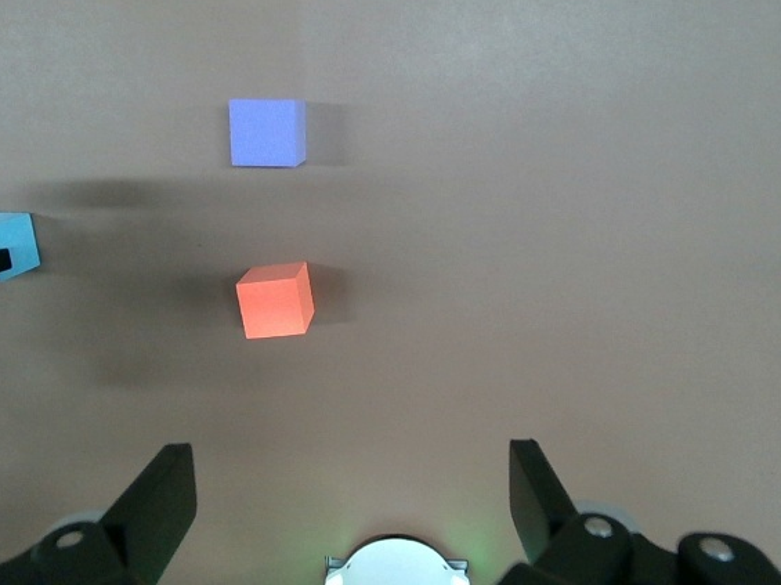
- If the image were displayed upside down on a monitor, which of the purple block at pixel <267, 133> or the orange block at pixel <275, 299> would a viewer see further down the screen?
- the purple block
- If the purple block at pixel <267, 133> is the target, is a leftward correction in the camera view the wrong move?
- no
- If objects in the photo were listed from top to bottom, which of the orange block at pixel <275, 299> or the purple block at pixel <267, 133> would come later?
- the orange block
